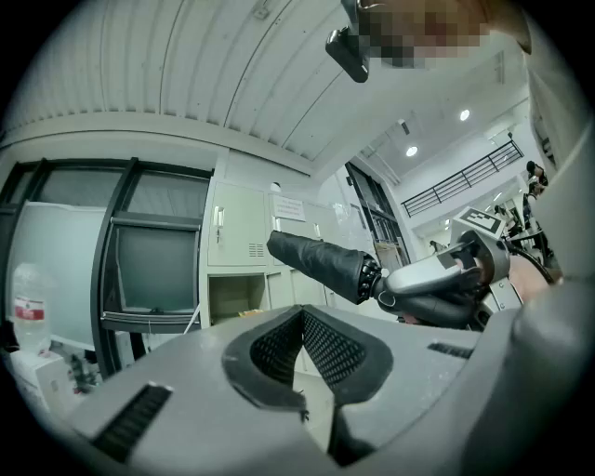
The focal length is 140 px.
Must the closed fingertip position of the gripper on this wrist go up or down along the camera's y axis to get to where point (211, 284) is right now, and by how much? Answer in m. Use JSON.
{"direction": "down", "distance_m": 0.246}

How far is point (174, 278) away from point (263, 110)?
5.616 feet

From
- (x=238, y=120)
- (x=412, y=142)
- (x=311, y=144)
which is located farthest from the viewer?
(x=412, y=142)

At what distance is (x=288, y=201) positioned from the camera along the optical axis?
84.3 centimetres

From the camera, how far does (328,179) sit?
7.034 feet

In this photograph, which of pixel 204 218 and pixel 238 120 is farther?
pixel 238 120

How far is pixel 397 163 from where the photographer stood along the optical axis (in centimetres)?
409.3

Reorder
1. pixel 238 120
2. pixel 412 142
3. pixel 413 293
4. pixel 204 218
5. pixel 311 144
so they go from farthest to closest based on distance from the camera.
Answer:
pixel 412 142 > pixel 311 144 > pixel 238 120 > pixel 204 218 > pixel 413 293

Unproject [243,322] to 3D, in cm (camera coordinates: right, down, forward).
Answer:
(-3.6, 5.5, 7.9)

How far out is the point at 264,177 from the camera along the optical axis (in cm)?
139.8

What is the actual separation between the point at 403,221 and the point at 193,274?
232.27 inches

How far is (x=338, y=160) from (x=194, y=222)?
167.9 centimetres

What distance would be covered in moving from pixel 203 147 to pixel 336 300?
167.9cm

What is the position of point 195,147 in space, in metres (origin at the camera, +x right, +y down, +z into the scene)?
(-0.970, -0.839, 1.000)

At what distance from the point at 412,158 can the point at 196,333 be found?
6290 mm

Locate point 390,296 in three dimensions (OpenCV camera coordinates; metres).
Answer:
(0.094, 0.062, 0.125)

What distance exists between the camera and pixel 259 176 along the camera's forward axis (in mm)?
1366

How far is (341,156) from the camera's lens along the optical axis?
4.908 feet

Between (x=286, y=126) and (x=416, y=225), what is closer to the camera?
(x=286, y=126)

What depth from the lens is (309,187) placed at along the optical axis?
5.833ft

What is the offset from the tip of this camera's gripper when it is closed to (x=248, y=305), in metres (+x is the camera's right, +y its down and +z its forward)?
(-0.352, 0.412, 0.755)

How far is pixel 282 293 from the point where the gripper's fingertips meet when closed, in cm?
47.2

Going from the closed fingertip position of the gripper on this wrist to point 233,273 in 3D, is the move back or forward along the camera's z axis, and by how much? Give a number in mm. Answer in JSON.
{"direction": "forward", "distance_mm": 425}

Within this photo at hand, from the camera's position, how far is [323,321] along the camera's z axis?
0.08 m

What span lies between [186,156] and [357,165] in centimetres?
439.3

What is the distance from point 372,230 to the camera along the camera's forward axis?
3.08m

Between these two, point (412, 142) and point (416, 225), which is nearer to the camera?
point (412, 142)
